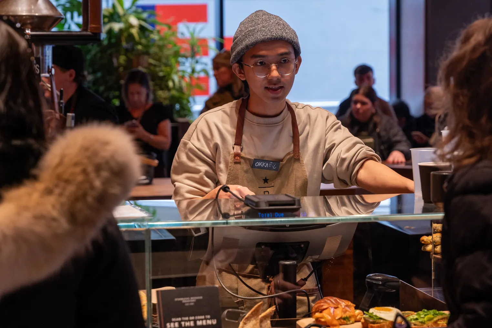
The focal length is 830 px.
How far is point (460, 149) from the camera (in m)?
1.546
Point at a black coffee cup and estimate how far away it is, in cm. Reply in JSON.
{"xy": [427, 176], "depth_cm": 186.4}
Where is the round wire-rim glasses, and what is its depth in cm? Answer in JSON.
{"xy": [278, 66], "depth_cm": 225.6}
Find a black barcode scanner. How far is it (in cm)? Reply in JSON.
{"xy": [380, 292], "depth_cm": 184.4}
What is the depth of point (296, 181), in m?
2.280
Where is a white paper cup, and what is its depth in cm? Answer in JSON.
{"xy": [415, 162], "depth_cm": 205.8}
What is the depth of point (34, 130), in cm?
128.4
